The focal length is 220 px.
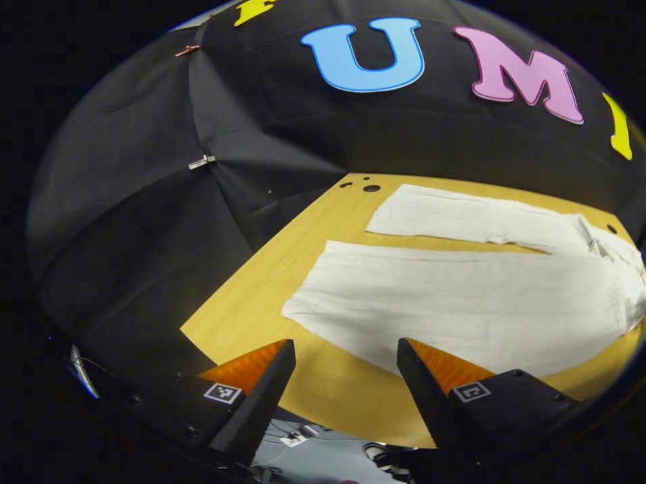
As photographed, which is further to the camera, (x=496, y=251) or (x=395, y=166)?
(x=395, y=166)

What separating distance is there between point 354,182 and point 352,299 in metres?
0.484

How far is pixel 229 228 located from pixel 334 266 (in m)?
0.594

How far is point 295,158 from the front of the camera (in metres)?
0.706

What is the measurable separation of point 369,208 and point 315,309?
1.057ft

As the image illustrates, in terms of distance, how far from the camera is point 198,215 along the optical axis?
690mm

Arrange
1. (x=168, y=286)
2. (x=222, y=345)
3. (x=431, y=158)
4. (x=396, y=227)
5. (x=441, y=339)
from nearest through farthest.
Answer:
1. (x=441, y=339)
2. (x=222, y=345)
3. (x=396, y=227)
4. (x=431, y=158)
5. (x=168, y=286)

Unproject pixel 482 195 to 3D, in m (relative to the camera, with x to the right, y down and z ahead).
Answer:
(0.430, -0.151, 0.456)

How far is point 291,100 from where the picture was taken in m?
0.532

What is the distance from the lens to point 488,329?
19.1 centimetres

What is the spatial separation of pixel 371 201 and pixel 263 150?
449 millimetres

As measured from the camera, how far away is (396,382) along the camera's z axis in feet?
0.591

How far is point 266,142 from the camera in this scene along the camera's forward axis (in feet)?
2.209

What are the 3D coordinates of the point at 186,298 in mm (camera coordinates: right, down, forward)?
(-551, 245, 709)

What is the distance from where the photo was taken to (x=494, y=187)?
1.567 feet

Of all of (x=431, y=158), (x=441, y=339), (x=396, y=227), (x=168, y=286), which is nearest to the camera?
(x=441, y=339)

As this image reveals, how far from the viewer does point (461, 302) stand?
0.776ft

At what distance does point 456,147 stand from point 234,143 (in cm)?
71.6

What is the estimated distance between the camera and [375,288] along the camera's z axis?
0.300m

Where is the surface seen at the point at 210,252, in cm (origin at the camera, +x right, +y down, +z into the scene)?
(-44.1, 4.3, 75.9)

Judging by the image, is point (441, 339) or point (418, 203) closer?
point (441, 339)

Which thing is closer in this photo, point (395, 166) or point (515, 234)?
point (515, 234)

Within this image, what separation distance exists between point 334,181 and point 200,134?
546 mm
